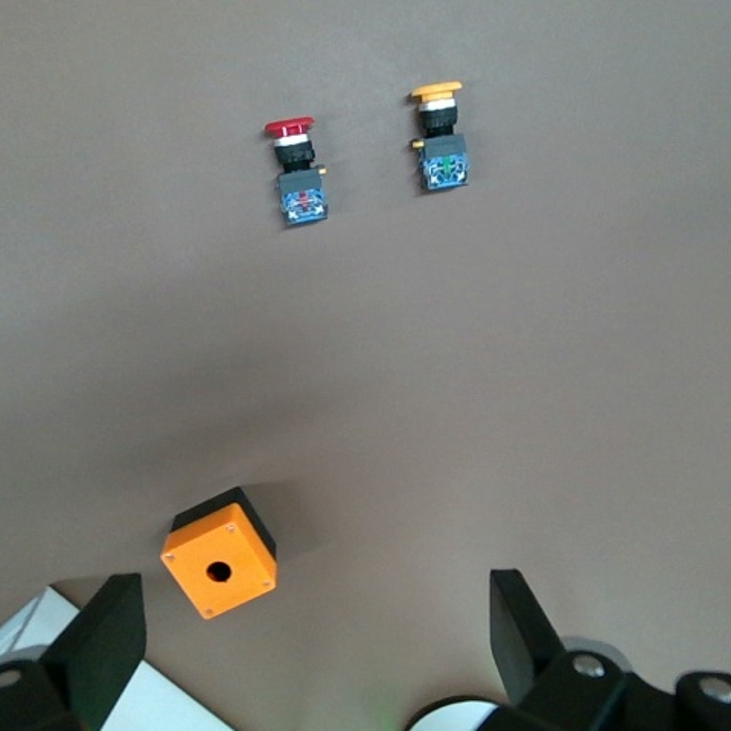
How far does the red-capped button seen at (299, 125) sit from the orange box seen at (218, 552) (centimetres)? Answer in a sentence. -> The orange box seen at (218, 552) and the red-capped button seen at (299, 125) are 35.2cm apart.
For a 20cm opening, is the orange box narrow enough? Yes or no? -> yes
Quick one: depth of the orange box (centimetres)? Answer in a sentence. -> The orange box appears at a camera distance of 50.2cm.
